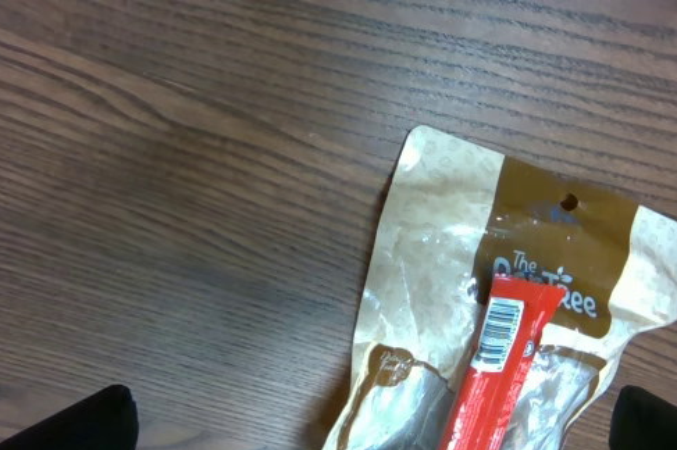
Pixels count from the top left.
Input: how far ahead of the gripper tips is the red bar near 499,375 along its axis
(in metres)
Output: 0.083
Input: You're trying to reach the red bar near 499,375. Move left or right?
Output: right
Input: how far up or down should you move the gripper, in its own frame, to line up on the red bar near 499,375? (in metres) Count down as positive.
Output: 0.063
